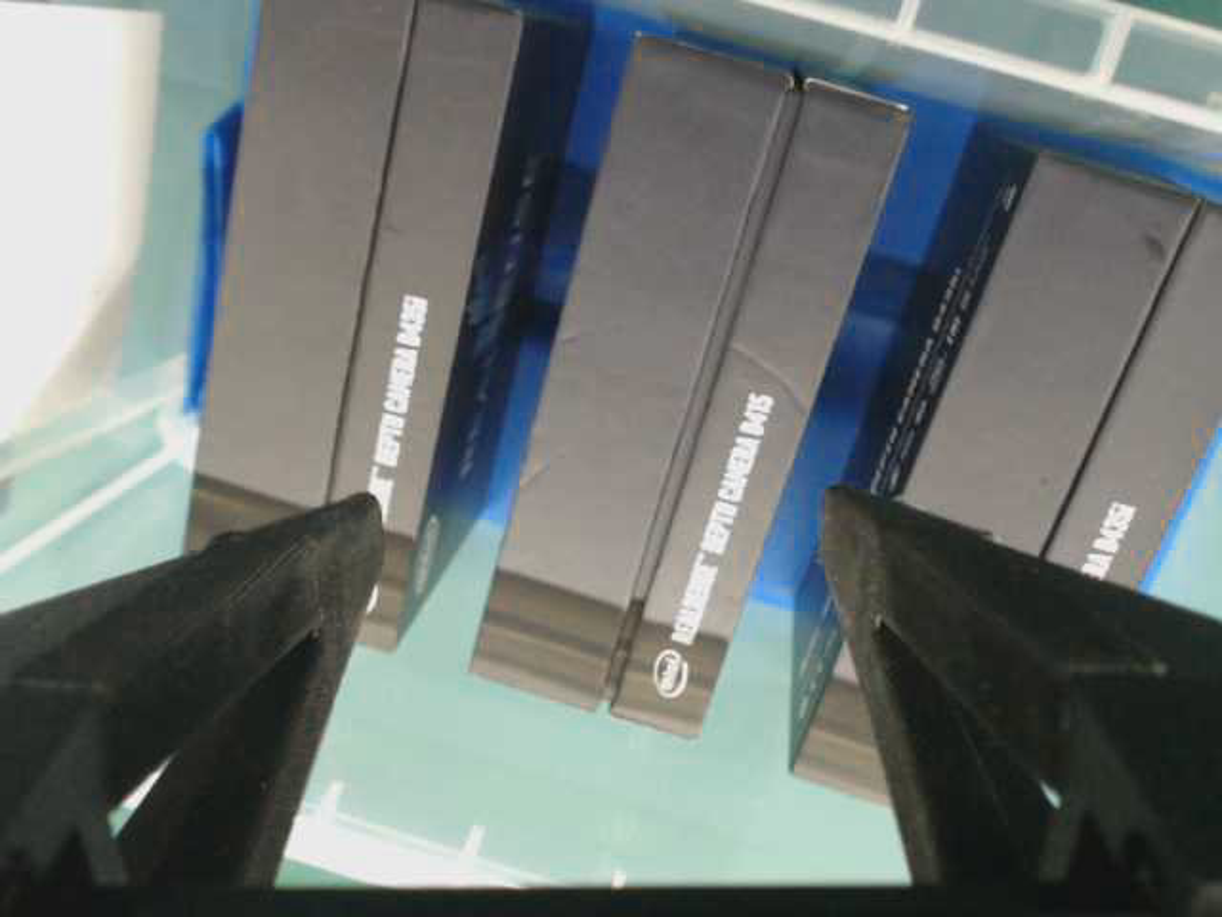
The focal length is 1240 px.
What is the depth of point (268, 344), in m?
0.265
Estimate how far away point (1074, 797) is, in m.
0.092
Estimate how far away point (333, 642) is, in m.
0.144
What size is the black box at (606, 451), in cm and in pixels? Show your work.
Actual size ≈ 14.1 cm
Edge pixels: (538, 691), (719, 56)
Apparent size = √((719 − 538)² + (691 − 56)²) = 660 px
